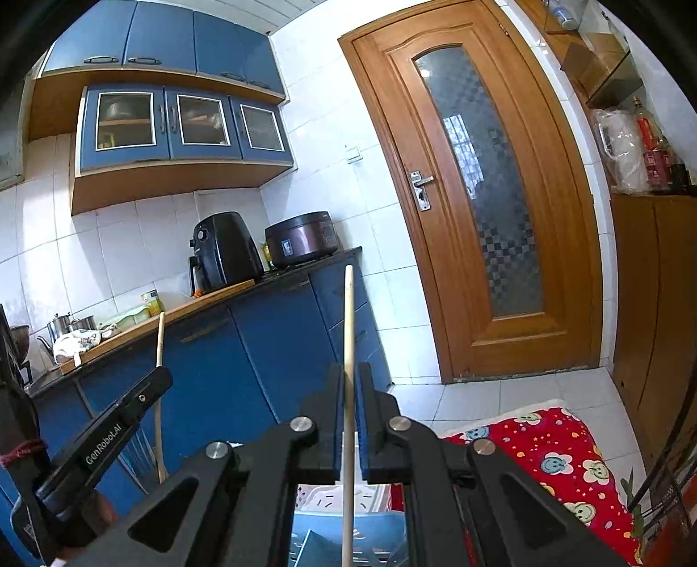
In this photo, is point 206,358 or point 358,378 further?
point 206,358

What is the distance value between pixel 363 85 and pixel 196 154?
2.754 feet

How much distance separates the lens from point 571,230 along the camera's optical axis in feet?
2.796

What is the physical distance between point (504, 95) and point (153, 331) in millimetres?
1467

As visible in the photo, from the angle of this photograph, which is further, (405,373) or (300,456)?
(405,373)

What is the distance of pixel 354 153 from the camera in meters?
1.233

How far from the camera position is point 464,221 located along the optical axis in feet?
3.572

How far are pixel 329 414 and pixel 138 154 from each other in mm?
1036

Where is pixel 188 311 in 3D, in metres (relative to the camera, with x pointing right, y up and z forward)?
(-0.387, -0.062, 0.582)

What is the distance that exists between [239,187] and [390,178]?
2.741 feet

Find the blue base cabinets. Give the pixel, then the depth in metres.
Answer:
(257, 349), 0.764 metres

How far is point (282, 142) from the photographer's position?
132.9cm

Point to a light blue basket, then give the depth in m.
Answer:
(322, 524), 0.117 m

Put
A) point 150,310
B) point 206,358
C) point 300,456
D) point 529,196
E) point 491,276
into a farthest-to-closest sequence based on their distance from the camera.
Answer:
point 491,276, point 529,196, point 150,310, point 206,358, point 300,456

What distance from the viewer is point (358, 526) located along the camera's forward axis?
0.111 metres

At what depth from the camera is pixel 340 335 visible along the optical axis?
1.133m

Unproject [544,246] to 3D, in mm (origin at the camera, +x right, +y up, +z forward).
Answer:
(825, 172, 937)

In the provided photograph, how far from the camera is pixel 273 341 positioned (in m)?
0.825

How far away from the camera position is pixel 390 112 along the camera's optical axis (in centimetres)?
108.9
